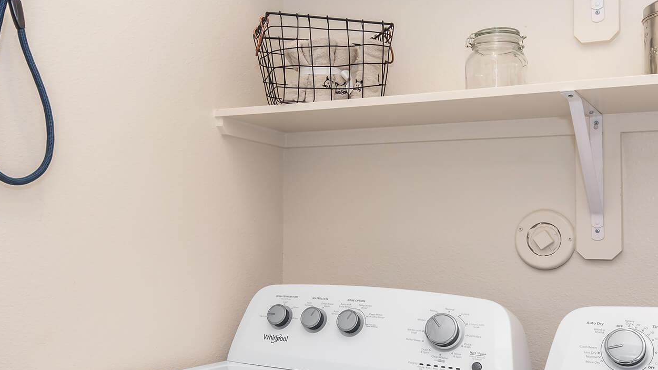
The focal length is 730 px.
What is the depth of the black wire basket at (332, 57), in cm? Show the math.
Opposite edges: (256, 56), (393, 56)
Real size ≈ 30.5 cm
Apparent size = 393 − 256 = 137 px
Depth = focal length × real size / apparent size = 730 × 30.5 / 137 = 162.5 cm
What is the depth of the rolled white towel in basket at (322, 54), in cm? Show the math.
Opposite edges: (283, 55), (351, 55)
Real size ≈ 15.1 cm
Apparent size = 351 − 283 = 68 px
Depth = focal length × real size / apparent size = 730 × 15.1 / 68 = 162.1 cm
